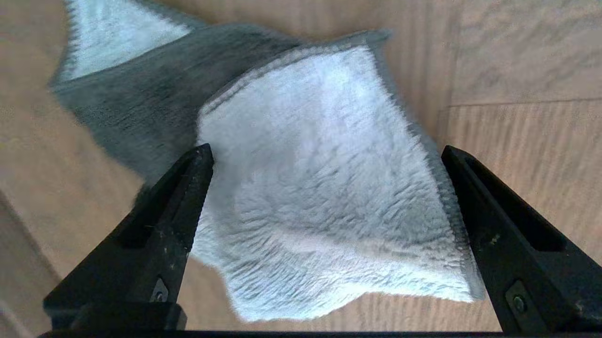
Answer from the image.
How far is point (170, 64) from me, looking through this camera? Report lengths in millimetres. 117 millimetres
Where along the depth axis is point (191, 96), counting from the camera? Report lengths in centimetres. 12.1 centimetres
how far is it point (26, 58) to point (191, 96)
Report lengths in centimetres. 7.4 centimetres
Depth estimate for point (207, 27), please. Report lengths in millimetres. 115 millimetres
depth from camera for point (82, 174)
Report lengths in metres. 0.157 metres
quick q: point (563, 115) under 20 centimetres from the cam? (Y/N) Y
